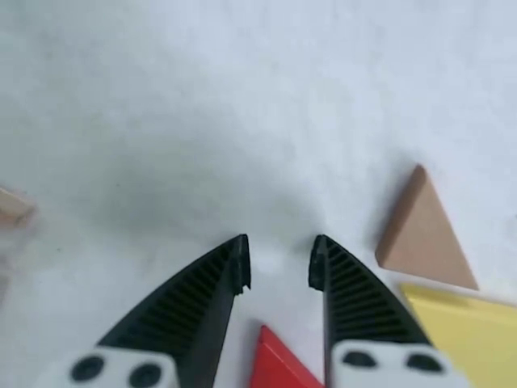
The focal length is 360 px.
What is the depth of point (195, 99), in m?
0.103
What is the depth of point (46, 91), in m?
0.105
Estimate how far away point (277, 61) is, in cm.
9.8
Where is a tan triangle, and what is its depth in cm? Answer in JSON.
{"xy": [420, 230], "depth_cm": 10.9}
